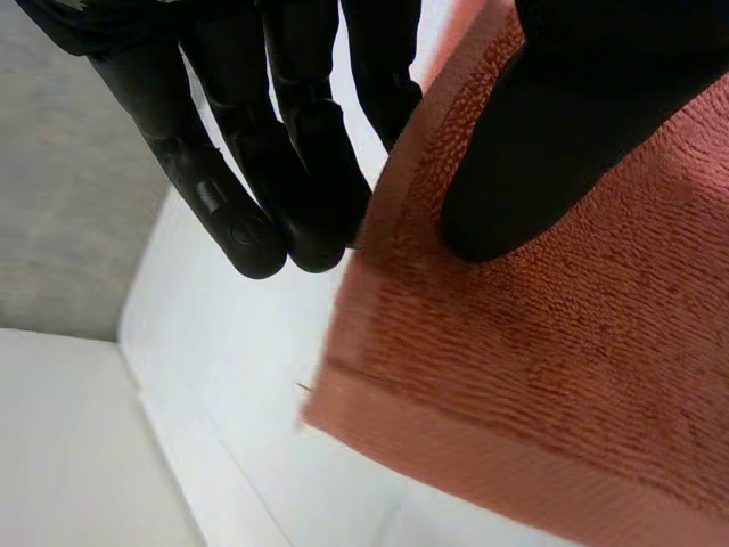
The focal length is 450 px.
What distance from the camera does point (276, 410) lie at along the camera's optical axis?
0.384m

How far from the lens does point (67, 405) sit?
503mm

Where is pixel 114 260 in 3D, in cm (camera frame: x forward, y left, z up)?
(62.5, 35.3, 2.4)

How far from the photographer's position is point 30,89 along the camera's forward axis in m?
0.495

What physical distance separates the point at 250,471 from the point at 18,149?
1.472ft

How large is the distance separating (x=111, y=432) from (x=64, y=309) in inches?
8.86

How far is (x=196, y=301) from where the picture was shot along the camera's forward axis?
0.493 meters

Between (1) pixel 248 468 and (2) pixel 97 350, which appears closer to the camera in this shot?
(1) pixel 248 468

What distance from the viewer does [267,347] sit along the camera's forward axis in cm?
39.9

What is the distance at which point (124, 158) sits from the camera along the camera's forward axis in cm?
58.0

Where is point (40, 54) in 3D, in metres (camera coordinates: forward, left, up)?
(0.490, 0.359, 0.247)

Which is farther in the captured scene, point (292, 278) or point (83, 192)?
point (83, 192)

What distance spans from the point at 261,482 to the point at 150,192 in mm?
428

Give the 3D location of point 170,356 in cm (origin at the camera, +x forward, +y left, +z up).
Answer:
(52.2, 22.9, -9.2)

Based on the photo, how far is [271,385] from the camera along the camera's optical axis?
15.39 inches

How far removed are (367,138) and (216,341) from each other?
253mm

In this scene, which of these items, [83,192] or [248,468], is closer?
[248,468]

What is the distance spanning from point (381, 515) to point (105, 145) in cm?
53.9

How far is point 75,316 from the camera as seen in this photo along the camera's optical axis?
63.1 cm

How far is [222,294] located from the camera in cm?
45.6

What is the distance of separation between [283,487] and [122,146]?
46.9cm
